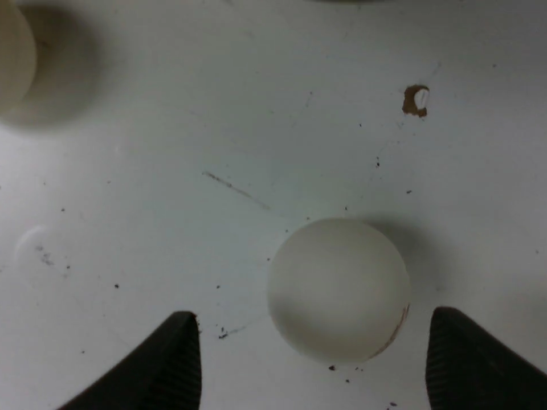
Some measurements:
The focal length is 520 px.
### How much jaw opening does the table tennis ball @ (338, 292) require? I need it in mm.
38 millimetres

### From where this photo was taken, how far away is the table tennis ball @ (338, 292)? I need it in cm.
12.8 centimetres

